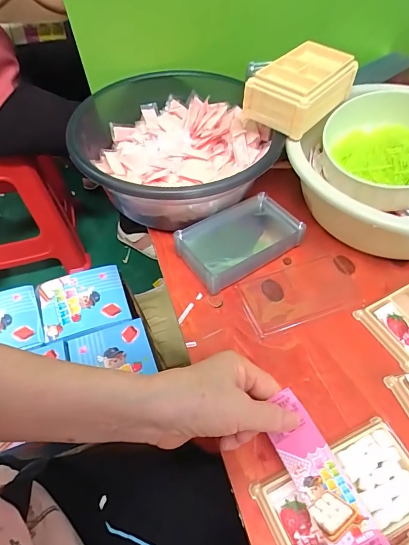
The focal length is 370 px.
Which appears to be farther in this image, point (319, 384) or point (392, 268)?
point (392, 268)

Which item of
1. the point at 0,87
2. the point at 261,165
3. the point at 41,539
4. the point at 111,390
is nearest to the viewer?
the point at 111,390

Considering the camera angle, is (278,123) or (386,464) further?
(278,123)

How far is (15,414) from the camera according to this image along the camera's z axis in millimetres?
265

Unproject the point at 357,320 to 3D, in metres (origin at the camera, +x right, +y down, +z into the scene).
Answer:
(0.169, 0.053, 0.406)

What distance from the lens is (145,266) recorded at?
4.322ft

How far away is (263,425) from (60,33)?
4.186ft

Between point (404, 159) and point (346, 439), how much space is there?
370 mm

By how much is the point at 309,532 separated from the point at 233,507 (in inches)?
7.65

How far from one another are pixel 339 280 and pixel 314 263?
0.121ft

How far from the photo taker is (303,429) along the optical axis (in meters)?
0.29

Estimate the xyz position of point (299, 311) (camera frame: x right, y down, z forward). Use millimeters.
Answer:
(107, 44, 412)

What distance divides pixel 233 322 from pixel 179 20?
0.39m

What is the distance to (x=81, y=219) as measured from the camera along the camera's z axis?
1.45 m

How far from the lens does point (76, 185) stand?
1498 mm

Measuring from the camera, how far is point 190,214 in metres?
0.46

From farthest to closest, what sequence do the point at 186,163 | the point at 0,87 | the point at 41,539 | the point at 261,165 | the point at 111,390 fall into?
the point at 0,87
the point at 186,163
the point at 261,165
the point at 41,539
the point at 111,390

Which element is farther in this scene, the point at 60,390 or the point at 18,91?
the point at 18,91

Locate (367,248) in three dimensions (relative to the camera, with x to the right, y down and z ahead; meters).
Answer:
(0.199, -0.029, 0.450)

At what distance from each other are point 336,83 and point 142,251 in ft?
3.11

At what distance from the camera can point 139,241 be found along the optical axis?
4.207ft

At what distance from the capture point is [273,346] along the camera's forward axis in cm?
38.7

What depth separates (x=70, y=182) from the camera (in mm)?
1495
